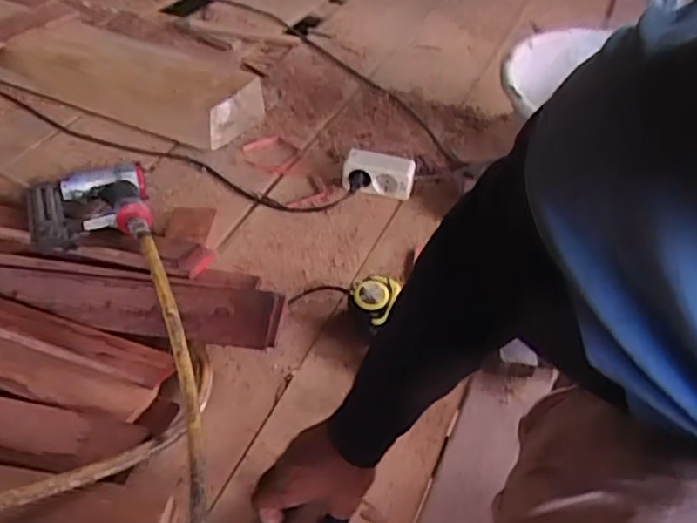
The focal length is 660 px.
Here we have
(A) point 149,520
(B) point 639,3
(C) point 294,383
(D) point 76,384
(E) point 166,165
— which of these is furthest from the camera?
(B) point 639,3

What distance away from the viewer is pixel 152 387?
0.713m

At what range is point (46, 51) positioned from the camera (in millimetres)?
1186

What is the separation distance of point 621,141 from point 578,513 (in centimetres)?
13.3

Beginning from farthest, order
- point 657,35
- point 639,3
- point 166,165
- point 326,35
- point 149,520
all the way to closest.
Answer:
point 639,3
point 326,35
point 166,165
point 149,520
point 657,35

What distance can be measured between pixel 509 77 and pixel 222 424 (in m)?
0.648

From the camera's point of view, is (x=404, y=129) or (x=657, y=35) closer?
(x=657, y=35)

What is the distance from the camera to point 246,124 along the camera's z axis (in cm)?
115.3

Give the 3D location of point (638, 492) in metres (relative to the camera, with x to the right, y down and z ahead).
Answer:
(0.101, 0.080, 0.229)

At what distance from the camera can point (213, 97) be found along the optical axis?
1.086 m

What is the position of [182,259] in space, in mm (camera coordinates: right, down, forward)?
(-206, -3, 823)

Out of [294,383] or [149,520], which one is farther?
[294,383]

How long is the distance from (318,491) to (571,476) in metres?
0.378

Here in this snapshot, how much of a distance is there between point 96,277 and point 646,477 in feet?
2.395

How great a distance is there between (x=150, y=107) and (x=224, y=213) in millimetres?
271

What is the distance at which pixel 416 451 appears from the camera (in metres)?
0.726

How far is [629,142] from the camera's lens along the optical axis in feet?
0.732

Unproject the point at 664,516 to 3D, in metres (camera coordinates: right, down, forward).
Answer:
(0.104, 0.084, 0.217)

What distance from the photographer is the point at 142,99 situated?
1.133 metres

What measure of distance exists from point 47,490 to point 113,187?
0.507 m

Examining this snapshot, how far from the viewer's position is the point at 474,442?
0.745 metres

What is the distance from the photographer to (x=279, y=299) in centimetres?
79.1

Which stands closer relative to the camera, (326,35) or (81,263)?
(81,263)
